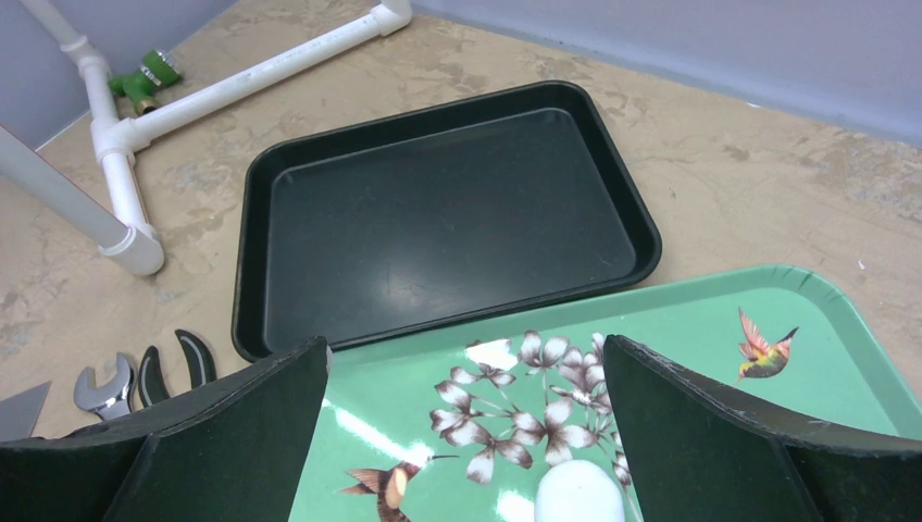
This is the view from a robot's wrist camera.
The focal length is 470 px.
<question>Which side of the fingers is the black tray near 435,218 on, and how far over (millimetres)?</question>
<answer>Left by 29 mm.</answer>
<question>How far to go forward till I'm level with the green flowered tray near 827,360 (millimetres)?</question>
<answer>Around 89 mm.</answer>
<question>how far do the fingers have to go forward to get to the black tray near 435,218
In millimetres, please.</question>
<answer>Around 244 mm.</answer>
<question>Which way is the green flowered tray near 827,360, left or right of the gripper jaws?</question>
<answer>Right.</answer>
